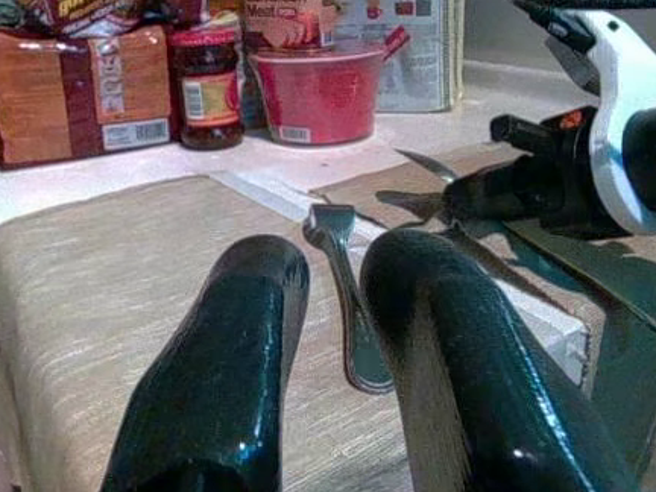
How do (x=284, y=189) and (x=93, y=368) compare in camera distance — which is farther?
(x=284, y=189)

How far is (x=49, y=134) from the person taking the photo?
1.697 feet

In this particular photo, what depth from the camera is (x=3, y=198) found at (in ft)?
1.51

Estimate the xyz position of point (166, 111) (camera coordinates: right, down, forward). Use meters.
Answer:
(-0.151, -0.125, 0.561)

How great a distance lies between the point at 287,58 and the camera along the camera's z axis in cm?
51.8

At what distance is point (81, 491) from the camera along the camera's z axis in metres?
0.21

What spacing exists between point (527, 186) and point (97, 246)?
250 mm

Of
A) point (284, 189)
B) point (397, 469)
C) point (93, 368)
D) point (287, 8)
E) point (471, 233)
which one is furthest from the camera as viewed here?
point (287, 8)

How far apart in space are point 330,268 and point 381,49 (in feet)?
0.92

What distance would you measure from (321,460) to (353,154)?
35.3 cm

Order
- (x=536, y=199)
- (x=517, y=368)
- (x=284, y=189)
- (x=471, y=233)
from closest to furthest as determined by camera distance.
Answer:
(x=517, y=368) → (x=536, y=199) → (x=471, y=233) → (x=284, y=189)

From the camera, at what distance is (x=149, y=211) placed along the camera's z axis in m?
0.42

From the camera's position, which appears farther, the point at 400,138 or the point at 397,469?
the point at 400,138

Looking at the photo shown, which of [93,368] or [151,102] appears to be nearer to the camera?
[93,368]

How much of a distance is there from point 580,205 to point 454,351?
0.804 feet

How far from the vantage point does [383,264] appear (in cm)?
9.6

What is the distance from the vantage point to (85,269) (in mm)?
346

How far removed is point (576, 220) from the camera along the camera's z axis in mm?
300

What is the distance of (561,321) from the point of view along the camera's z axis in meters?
0.29

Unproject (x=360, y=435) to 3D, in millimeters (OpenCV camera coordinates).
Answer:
(11, 67, 227)

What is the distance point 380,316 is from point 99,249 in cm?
30.9

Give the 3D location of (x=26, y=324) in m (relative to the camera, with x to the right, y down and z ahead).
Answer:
(-0.150, 0.039, 0.301)

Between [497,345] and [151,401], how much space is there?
3.6cm
